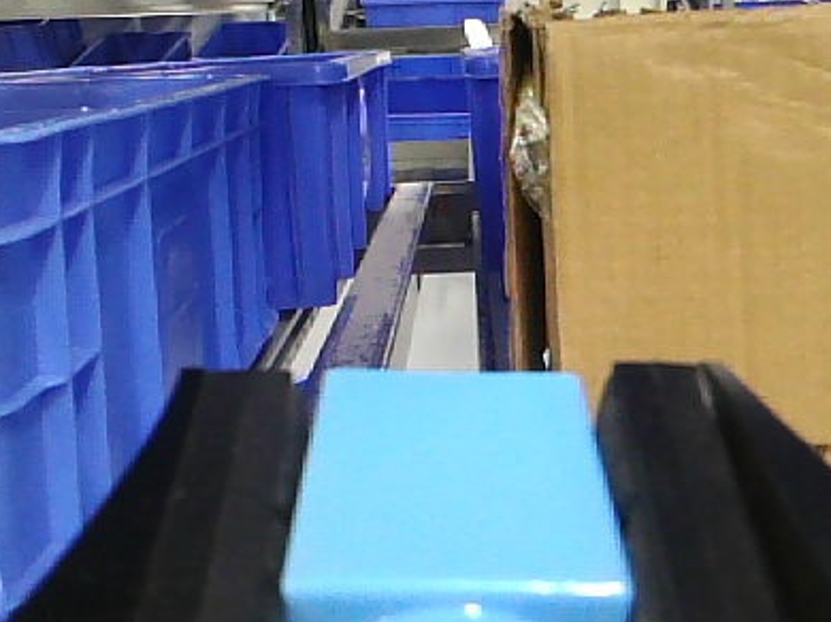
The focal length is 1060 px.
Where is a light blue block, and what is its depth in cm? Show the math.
Location: (459, 535)
Endpoints: (290, 535), (618, 535)
Size in the image = 618 - 290 = 328 px
Actual size: about 2.7 cm
Distance from the camera = focal length * actual size / size in the image = 1060 * 2.7 / 328 = 8.7 cm
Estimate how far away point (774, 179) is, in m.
0.362
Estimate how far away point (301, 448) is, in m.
0.098
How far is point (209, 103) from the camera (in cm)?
50.3
